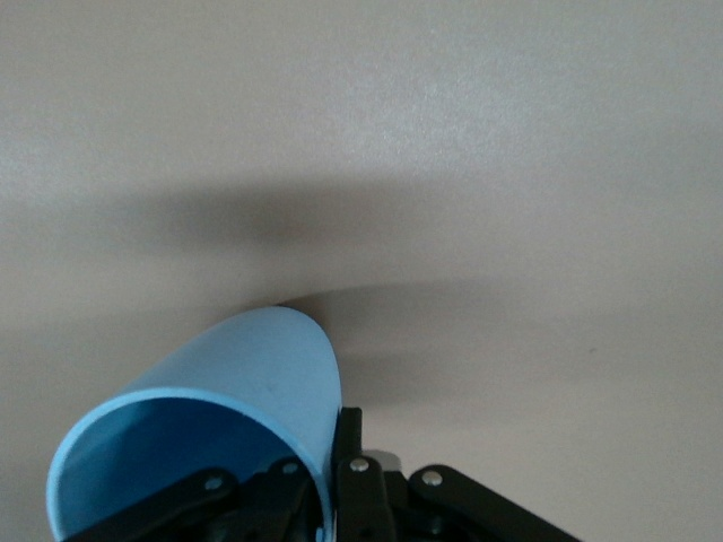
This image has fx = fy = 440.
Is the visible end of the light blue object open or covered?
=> Open
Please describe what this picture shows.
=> A black gripper holds a light blue, hollow, cup-like object by its rim against a plain greyish-beige surface.
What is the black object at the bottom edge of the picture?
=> It is a black mechanical gripper with visible metal screws.
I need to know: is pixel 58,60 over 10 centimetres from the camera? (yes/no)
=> yes
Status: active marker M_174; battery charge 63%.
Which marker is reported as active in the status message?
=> M_174
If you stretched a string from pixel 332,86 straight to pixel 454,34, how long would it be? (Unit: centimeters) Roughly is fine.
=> 6 centimetres
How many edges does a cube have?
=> A cube has twelve edges.
